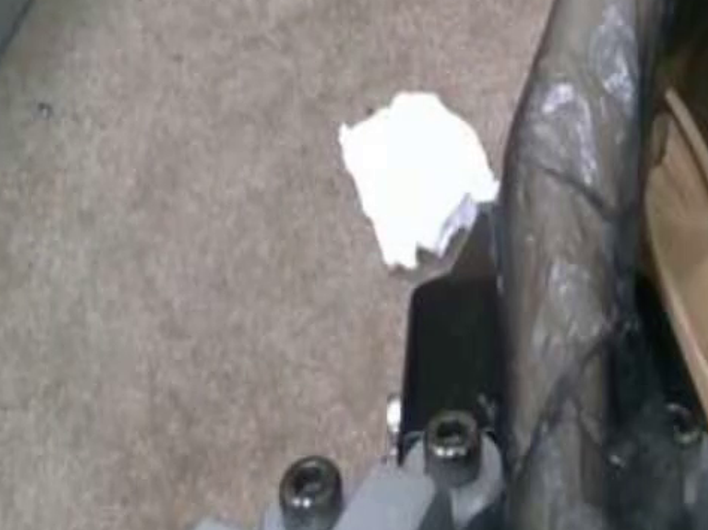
the white tissue wad physical width: 9.1 cm
camera range to the white tissue wad: 51.9 cm
